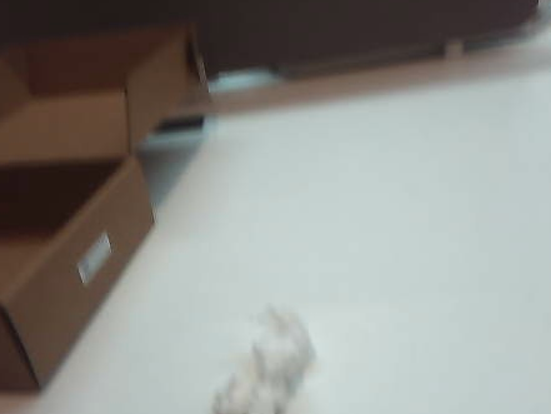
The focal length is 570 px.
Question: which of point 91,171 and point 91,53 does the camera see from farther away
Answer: Point 91,53.

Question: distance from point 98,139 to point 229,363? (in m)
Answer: 0.261 m.

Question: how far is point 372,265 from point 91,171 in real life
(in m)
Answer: 0.238 m.

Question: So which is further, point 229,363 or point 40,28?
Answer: Point 40,28.

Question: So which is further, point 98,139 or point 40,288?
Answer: Point 98,139.

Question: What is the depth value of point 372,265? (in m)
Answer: 0.383 m.

